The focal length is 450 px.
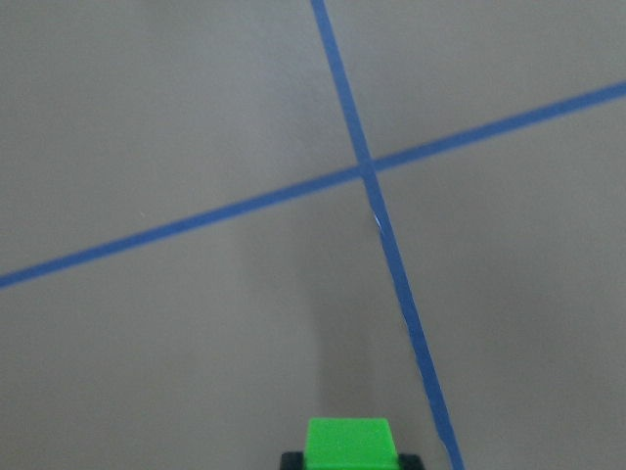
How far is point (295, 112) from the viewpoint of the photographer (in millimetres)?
344

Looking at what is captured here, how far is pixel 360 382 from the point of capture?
0.978ft

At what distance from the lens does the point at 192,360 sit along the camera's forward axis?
0.321 metres

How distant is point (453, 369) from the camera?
0.950 feet

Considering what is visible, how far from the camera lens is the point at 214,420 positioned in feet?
1.017

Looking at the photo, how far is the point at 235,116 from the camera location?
1.156ft

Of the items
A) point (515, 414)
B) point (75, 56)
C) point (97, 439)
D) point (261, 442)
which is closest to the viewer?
point (515, 414)

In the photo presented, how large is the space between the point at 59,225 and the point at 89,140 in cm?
7.4

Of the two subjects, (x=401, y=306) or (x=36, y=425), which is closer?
(x=401, y=306)

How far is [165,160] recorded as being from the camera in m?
0.356

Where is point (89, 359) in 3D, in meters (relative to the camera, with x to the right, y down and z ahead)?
(-0.167, 0.094, 0.335)

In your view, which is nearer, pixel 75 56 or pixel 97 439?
pixel 97 439

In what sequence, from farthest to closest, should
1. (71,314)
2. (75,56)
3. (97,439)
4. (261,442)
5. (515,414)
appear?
1. (75,56)
2. (71,314)
3. (97,439)
4. (261,442)
5. (515,414)

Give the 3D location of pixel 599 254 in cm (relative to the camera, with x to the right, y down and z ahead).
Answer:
(18.1, 1.3, 28.7)

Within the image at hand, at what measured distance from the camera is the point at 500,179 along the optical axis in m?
0.307

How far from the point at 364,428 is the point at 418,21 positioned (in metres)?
0.295

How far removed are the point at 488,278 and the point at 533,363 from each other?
0.191ft

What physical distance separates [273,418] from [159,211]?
0.174m

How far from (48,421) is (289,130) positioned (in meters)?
0.279

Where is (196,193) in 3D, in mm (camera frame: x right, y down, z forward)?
(-90, -31, 346)

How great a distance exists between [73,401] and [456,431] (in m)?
0.269

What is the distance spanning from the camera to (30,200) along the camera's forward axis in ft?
1.217

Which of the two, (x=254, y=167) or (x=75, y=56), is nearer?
(x=254, y=167)
